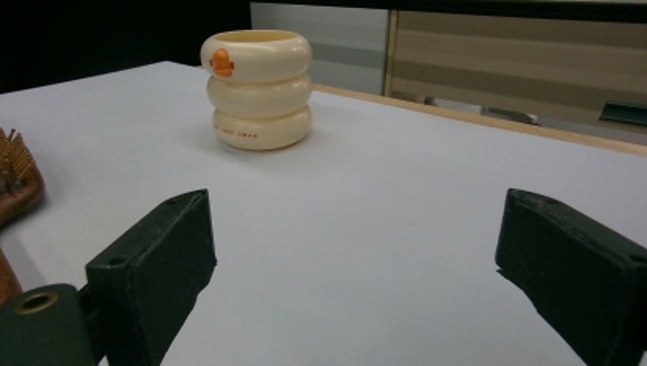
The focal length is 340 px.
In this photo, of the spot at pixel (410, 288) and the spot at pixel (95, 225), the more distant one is the spot at pixel (95, 225).
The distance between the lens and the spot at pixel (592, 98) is 45.6 inches.
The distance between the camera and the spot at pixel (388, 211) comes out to 10.0 inches.
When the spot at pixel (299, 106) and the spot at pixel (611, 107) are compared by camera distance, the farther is the spot at pixel (611, 107).
